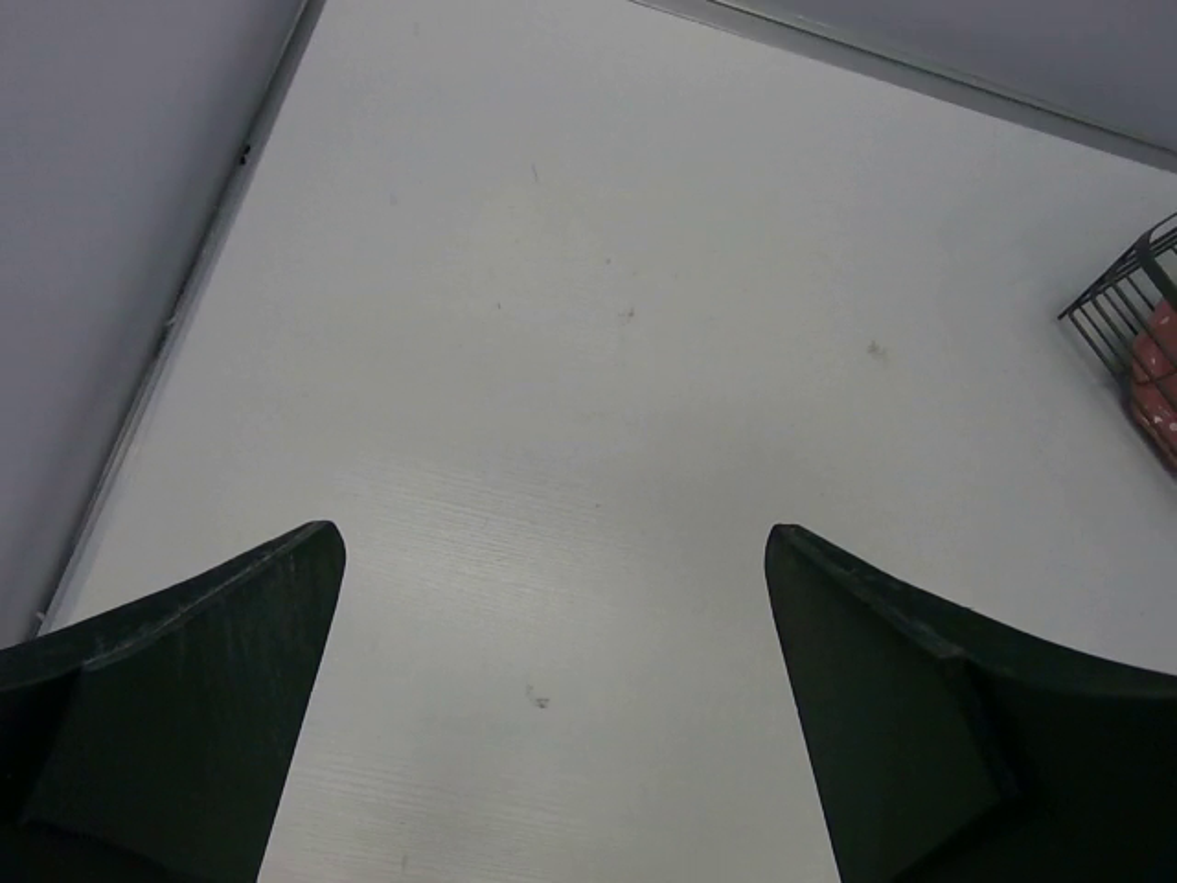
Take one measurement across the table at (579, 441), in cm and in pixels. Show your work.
Physical size ~ 72.6 cm
Edge pixels: (133, 441), (1141, 441)
Apparent size = 1141 - 133 = 1008 px
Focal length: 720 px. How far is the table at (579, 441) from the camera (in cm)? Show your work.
Depth = focal length * physical size / apparent size = 720 * 72.6 / 1008 = 51.9 cm
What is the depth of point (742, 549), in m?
0.487
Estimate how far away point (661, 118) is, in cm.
56.4
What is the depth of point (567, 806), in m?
0.432
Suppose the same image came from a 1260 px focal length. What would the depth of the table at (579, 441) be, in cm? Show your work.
Depth = focal length * physical size / apparent size = 1260 * 72.6 / 1008 = 90.8 cm
